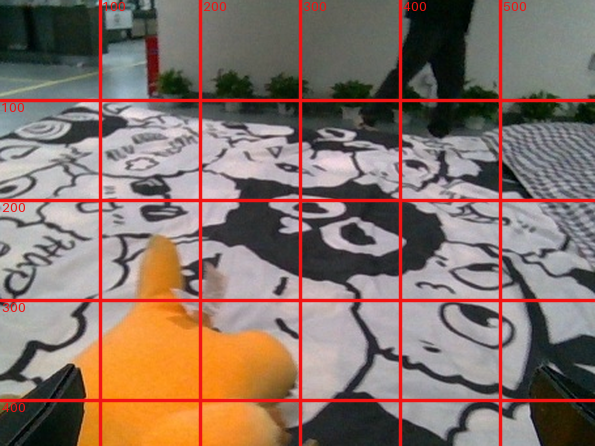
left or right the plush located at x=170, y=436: left
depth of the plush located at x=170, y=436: 25.7 cm
